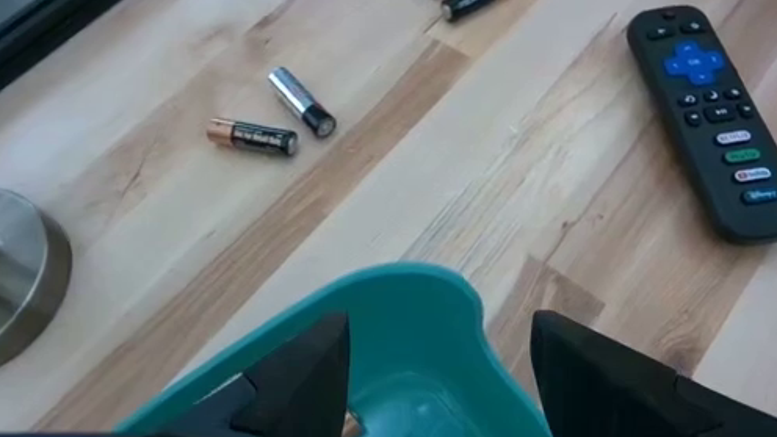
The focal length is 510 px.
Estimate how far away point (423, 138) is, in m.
0.27
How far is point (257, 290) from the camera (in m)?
0.24
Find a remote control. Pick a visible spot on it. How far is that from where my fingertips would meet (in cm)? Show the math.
Where the fingertips would meet: pixel (438, 341), depth ≈ 11.0 cm
Remote control: pixel (716, 122), depth ≈ 23.8 cm
Ahead = object depth - fingertip depth = 23.8 - 11.0 = 12.8 cm
Right of the fingertips ≈ 14.4 cm
Down from the fingertips ≈ -8.1 cm
Straight-line distance = √(ahead² + right² + down²) = √(12.8² + 14.4² + (-8.1)²) = 20.9 cm
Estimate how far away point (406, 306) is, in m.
0.17
